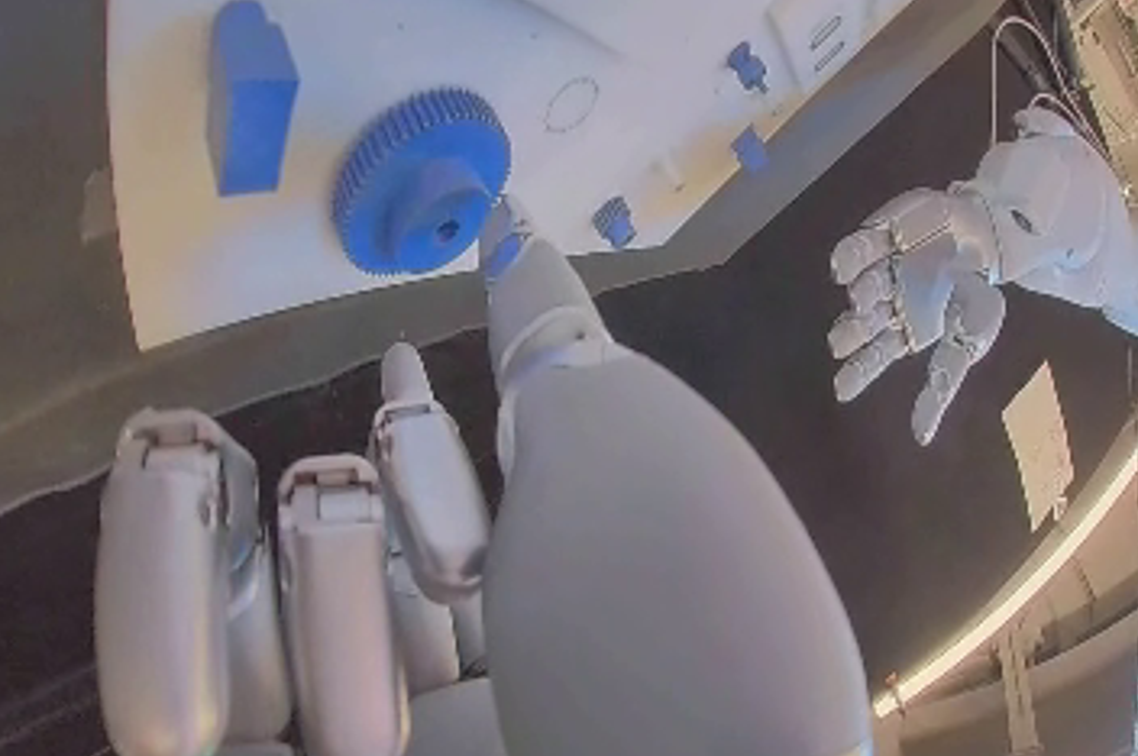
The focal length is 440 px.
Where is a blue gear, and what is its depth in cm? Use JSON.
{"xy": [418, 189], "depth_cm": 11.5}
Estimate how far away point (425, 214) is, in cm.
11.8
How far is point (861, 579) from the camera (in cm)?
90.8
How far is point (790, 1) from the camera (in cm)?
14.7
